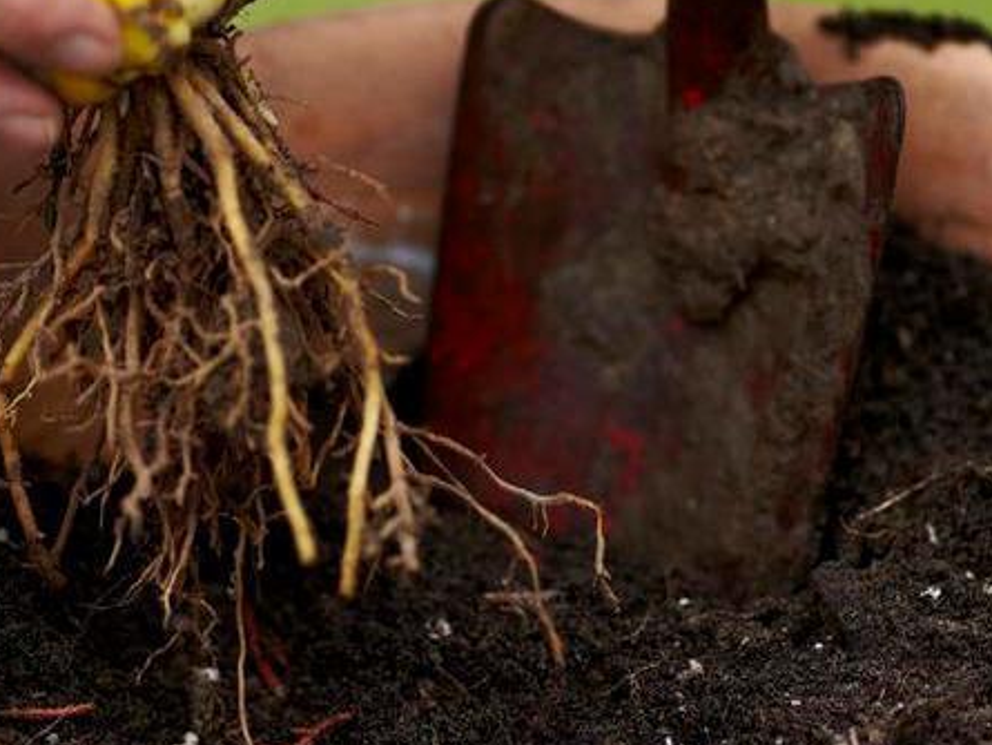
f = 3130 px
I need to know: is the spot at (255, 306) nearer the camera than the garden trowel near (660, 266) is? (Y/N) Y
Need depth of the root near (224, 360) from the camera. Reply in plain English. The depth of the root near (224, 360) is 51.9cm.
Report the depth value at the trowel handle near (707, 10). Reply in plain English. The camera's distance to the trowel handle near (707, 10) comes out to 60.7cm.
